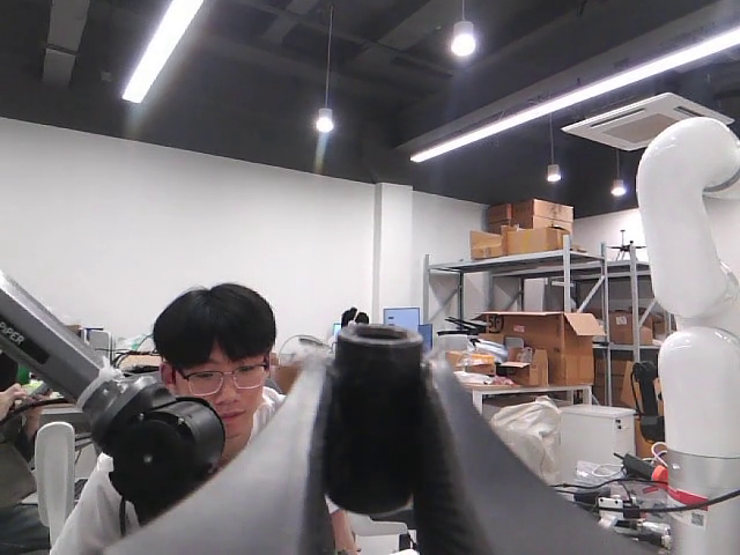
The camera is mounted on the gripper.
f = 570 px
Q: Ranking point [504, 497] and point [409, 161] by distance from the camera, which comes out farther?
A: point [409, 161]
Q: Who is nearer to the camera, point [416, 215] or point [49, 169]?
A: point [49, 169]
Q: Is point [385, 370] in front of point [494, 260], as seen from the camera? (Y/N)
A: Y
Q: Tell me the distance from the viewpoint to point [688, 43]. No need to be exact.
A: 10 feet
